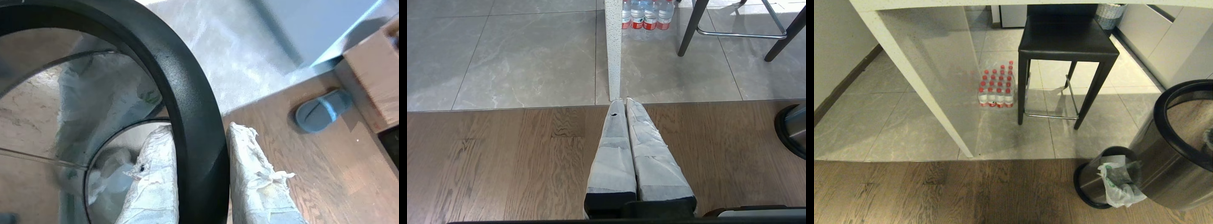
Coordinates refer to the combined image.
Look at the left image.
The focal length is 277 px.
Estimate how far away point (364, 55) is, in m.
0.95
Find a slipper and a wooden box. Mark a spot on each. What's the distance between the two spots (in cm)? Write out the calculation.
Slipper: pixel (322, 116), depth ≈ 93.7 cm
Wooden box: pixel (386, 79), depth ≈ 91.6 cm
Offset across the image ≈ 23.9 cm
Depth offset = 93.7 - 91.6 = 2.1 cm
Straight-line distance = √(offset across the image² + depth offset²) = √(23.9² + 2.1²) = 24.0 cm
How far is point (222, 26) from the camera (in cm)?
108.2
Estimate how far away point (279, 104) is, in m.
0.99
